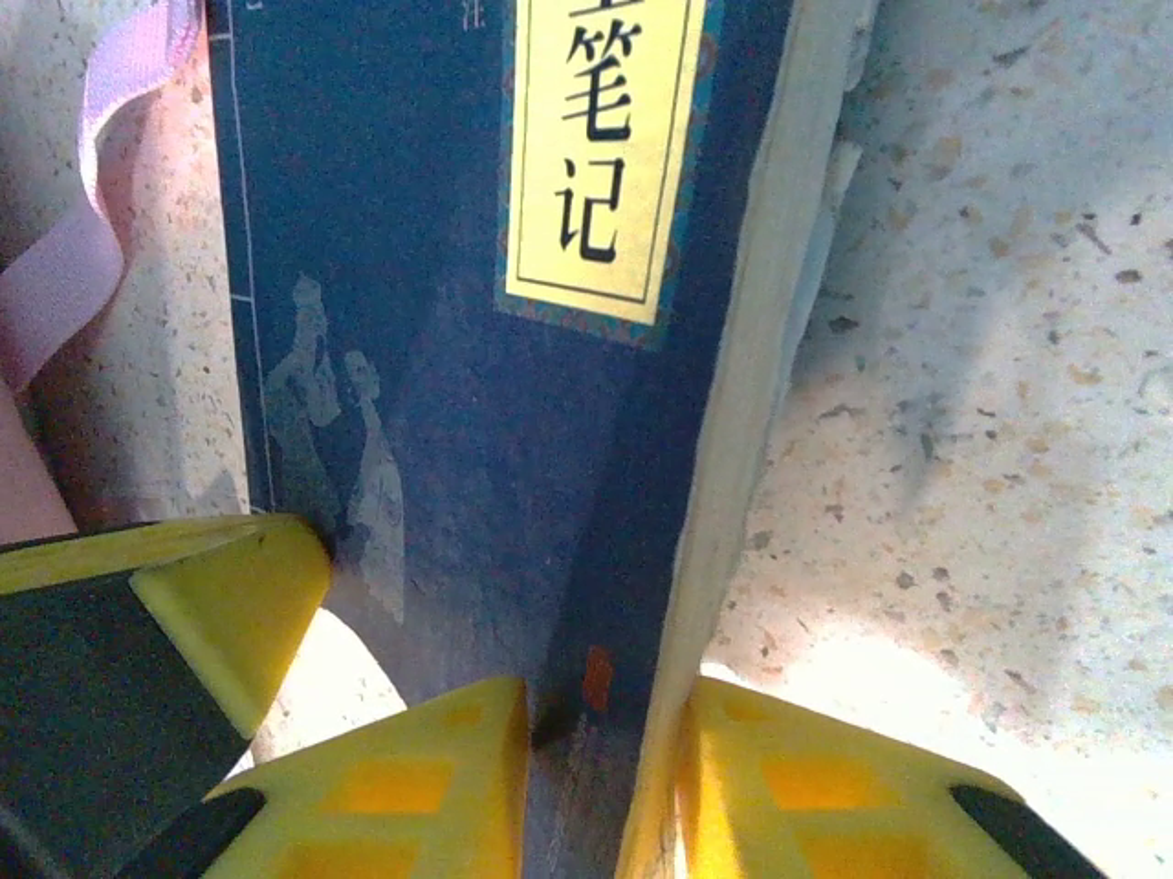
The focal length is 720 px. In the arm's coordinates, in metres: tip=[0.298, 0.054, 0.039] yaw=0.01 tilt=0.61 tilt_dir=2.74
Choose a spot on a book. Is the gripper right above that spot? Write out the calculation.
Book: pixel (519, 220)
Spot straight below the gripper: (608, 705)
Gap right in the picture ≈ -0.016 m
Gap up in the picture ≈ 0.062 m
Picture right, in the arm's axes = (cos(yaw), sin(yaw)) = (cos(0.01), sin(0.01)) = (1.000, 0.010)
Picture up, in the arm's axes = (-sin(yaw), cos(yaw)) = (-0.010, 1.000)
Move = gap right * picture right + gap up * picture up = -0.016 * (1.000, 0.010) + 0.062 * (-0.010, 1.000) = (-0.017, 0.062) m
Goal = tip + move = (0.298, 0.054) + (-0.017, 0.062) = (0.281, 0.116) m
Length of the move = sqrt((-0.017)^2 + 0.062^2) = 0.064 m
Lined up (within 0.02 m)? 0.064 >= 0.02, so no
